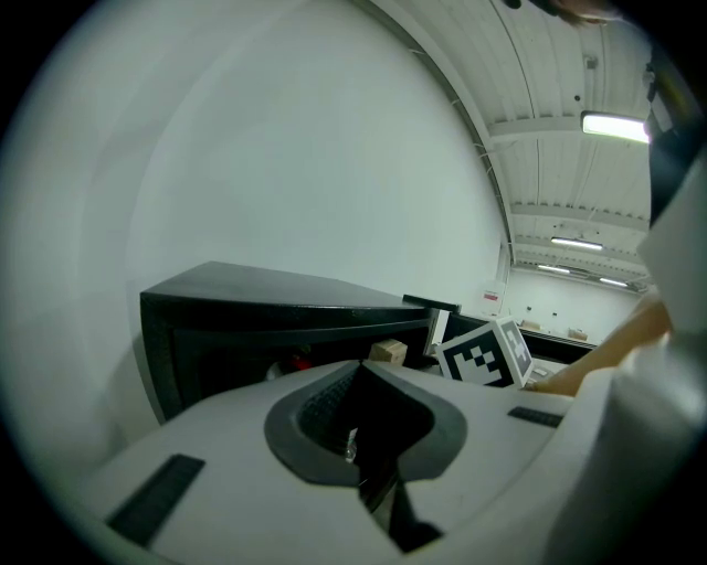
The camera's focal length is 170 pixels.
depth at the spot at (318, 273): 51.0 centimeters
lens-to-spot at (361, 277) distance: 62.6 centimeters
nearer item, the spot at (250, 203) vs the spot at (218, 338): the spot at (218, 338)
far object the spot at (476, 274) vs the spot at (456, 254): the spot at (476, 274)
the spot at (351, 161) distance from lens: 50.8 centimeters
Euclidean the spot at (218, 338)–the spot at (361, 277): 55.1 centimeters
